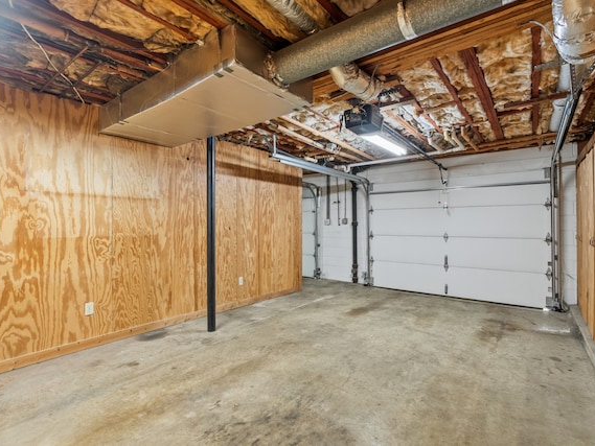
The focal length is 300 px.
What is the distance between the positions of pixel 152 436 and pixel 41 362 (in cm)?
174

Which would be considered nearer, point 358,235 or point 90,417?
point 90,417

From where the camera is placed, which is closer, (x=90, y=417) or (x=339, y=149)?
(x=90, y=417)

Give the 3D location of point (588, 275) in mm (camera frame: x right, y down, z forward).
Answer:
(3202, 576, 3215)

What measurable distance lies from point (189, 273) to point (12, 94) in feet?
7.88

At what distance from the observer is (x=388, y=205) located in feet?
19.1

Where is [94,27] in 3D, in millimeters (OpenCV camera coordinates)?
(-1218, -1177, 1839)

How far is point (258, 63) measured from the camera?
190 cm

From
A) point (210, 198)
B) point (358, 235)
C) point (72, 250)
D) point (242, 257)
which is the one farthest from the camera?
point (358, 235)

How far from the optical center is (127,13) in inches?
66.2

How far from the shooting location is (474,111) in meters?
3.19

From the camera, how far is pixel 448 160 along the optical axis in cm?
516

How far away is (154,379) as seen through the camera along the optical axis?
2.40m

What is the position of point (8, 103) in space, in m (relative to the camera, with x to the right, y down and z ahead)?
(-2.45, -1.01, 2.61)

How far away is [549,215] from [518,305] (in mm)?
1414

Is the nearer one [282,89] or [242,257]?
[282,89]

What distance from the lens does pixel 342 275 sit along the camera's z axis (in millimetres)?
6511

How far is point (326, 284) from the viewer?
20.3ft

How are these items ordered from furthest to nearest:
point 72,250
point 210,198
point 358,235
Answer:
point 358,235
point 210,198
point 72,250

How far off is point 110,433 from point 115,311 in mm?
1694

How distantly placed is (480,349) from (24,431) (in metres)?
3.56

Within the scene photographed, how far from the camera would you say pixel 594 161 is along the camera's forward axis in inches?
108

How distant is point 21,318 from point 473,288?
572cm
